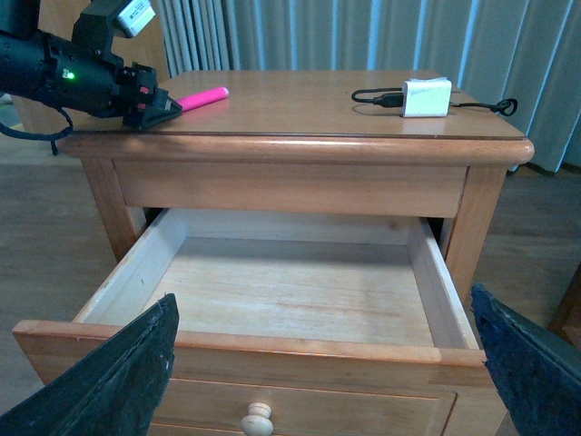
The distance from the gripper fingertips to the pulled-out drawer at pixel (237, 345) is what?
approx. 175 millimeters
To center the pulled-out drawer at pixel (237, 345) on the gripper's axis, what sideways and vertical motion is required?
46 millimeters to the left, then 134 millimeters down
